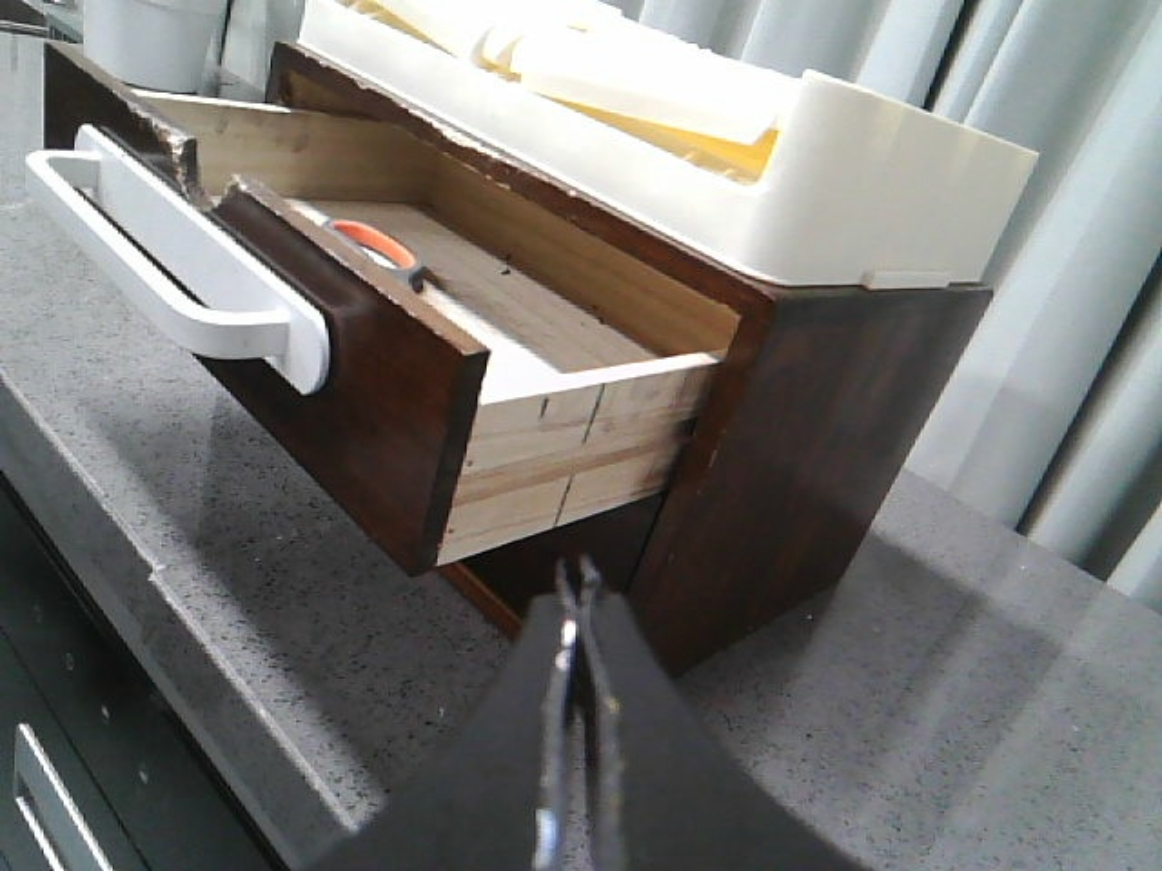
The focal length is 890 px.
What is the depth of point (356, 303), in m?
0.277
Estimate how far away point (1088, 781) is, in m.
0.479
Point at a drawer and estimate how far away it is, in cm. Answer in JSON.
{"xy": [494, 407], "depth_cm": 26.5}
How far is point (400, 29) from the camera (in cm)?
44.8
